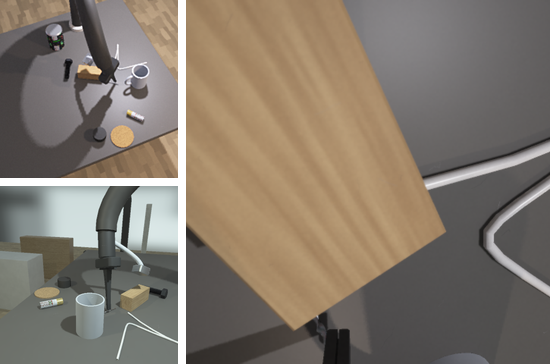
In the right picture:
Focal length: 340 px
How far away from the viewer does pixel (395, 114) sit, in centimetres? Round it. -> approximately 11 cm
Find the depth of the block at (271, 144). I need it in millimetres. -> approximately 56 mm
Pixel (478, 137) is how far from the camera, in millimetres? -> approximately 127 mm
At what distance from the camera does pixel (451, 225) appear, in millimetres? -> approximately 141 mm
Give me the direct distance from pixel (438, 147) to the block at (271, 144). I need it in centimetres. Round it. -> approximately 8 cm
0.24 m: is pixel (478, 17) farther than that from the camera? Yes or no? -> no
